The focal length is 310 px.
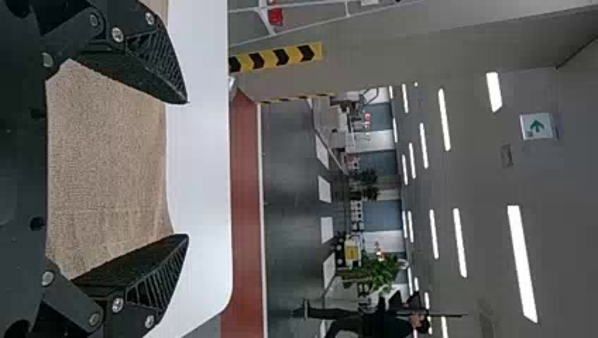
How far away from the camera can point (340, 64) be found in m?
2.353

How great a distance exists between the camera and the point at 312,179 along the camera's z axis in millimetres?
6101

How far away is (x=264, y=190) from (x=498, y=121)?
3009 millimetres

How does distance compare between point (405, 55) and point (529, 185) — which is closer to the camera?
point (405, 55)

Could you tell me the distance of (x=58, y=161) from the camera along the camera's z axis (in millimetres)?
238

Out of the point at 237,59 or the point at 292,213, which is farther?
the point at 292,213

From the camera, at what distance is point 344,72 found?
2494 millimetres

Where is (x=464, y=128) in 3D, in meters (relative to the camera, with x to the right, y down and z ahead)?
(2.712, -0.655, 5.130)

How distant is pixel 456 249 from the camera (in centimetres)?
645.4

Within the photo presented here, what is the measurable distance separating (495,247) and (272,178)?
322.3 centimetres

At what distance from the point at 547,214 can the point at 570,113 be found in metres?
1.010

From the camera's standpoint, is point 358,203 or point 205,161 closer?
point 205,161

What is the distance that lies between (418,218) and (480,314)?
4.139 metres

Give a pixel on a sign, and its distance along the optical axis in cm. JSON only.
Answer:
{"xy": [539, 126], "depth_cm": 264.3}

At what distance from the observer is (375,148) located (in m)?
9.788

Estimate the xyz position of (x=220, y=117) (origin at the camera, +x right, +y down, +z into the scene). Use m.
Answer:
(-0.144, -0.088, 0.534)

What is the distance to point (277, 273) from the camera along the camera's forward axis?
3.435 metres

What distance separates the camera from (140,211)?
12.55 inches
